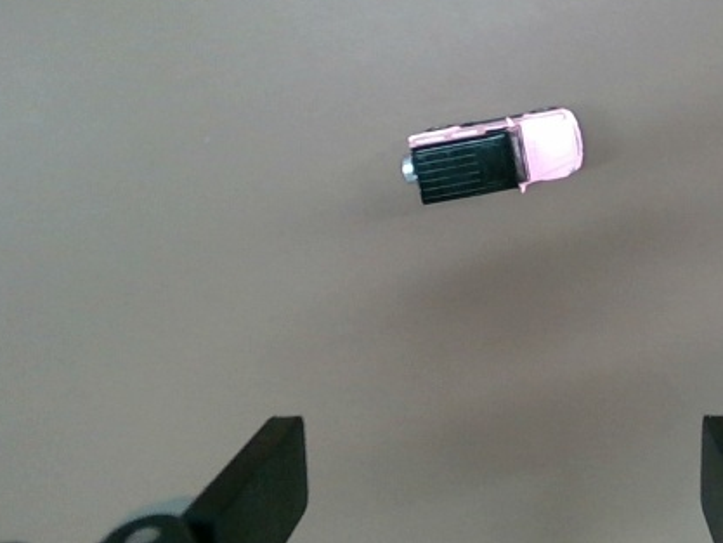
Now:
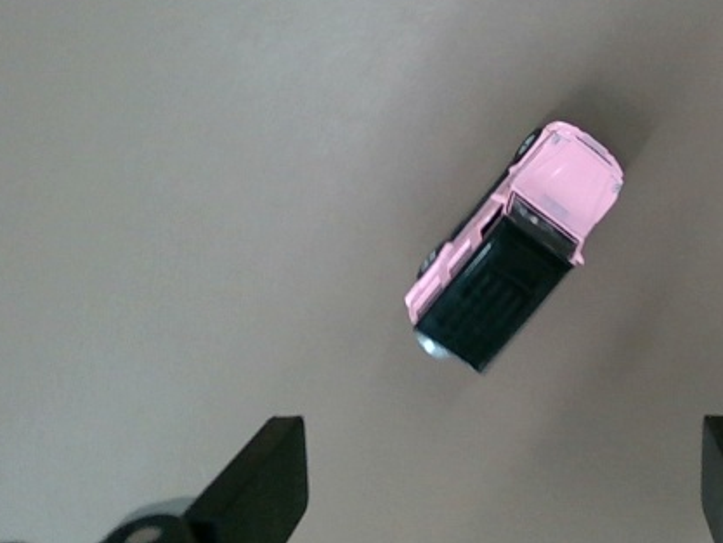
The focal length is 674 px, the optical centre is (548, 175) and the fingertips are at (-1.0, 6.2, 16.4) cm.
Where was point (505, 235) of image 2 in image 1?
[499, 141]
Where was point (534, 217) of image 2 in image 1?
[520, 147]
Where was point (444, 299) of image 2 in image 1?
[439, 148]
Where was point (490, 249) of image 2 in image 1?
[485, 142]
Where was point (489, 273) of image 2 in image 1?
[475, 153]
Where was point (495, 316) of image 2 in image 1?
[458, 179]
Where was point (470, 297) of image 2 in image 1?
[454, 158]
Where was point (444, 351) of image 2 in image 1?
[415, 177]
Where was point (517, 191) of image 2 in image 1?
[521, 127]
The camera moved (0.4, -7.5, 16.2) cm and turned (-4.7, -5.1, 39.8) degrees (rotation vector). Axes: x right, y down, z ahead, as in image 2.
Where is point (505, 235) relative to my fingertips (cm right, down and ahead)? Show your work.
Same point in image 1: (499, 141)
Lens distortion: small
Corrected for the turn = (499, 141) rotated by (4.7, 5.1, -39.8) degrees = (525, 109)
Disparity in y = 109 - 235 = -126 px
Pixels from centre = 109 - 175 = -66 px
Depth = (focal length × move down - pixels from centre × move ahead) / disparity = (674 × (-7.5) - (-66) × 16.2) / (-126) = (-5055 - (-1069.2)) / (-126) = -3985.8 / (-126) = 31.6 cm
Right of the camera = (x - centre x) × depth / focal length = (505 - 548) × 31.6 / 674 = -2.0 cm
Down from the camera = (y - centre y) × depth / focal length = (235 - 175) × 31.6 / 674 = 2.8 cm
Offset = (right, down, depth) - fingertips = (-2.0, 2.8, 31.6) - (-1.0, 6.2, 16.4) = (-1.0, -3.4, 15.2) cm
Between the fingers? no
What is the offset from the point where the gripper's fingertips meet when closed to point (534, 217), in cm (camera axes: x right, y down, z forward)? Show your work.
Same point in image 1: (520, 147)
Lens distortion: small
Corrected for the turn = (520, 147) rotated by (4.7, 5.1, -39.8) degrees = (545, 100)
Disparity in y = 100 - 217 = -117 px
Pixels from centre = 100 - 175 = -75 px
Depth = (focal length × move down - pixels from centre × move ahead) / disparity = (674 × (-7.5) - (-75) × 16.2) / (-117) = (-5055 - (-1215)) / (-117) = -3840 / (-117) = 32.8 cm
Right of the camera = (x - centre x) × depth / focal length = (534 - 548) × 32.8 / 674 = -0.7 cm
Down from the camera = (y - centre y) × depth / focal length = (217 - 175) × 32.8 / 674 = 2.0 cm
Offset = (right, down, depth) - fingertips = (-0.7, 2.0, 32.8) - (-1.0, 6.2, 16.4) = (0.3, -4.2, 16.4) cm
Between the fingers? no
